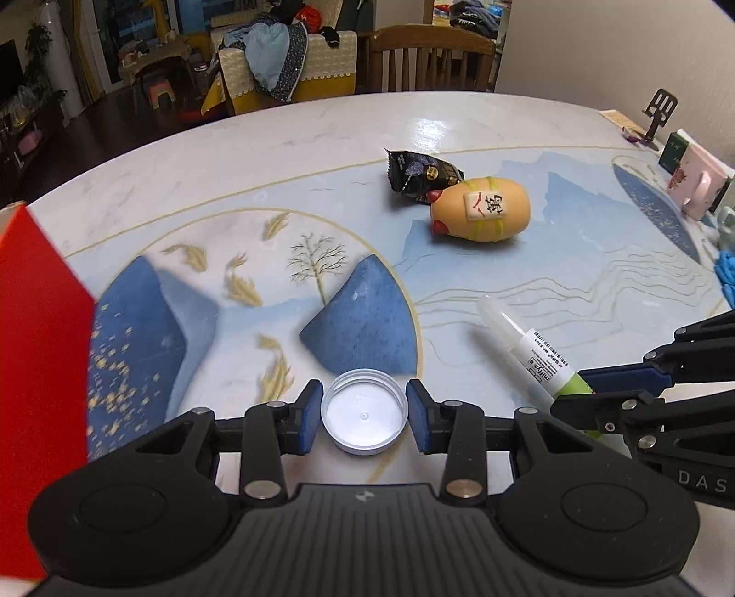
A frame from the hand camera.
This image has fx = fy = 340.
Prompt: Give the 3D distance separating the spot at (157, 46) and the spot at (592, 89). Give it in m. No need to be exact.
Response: 3.86 meters

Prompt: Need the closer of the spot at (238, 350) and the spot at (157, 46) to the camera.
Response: the spot at (238, 350)

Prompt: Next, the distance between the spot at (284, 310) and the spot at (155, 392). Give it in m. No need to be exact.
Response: 0.10 meters

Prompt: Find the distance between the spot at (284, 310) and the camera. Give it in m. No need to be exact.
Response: 0.21 meters

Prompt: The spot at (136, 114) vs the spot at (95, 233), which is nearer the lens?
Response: the spot at (95, 233)

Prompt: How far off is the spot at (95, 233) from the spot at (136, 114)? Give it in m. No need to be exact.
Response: 3.06 meters

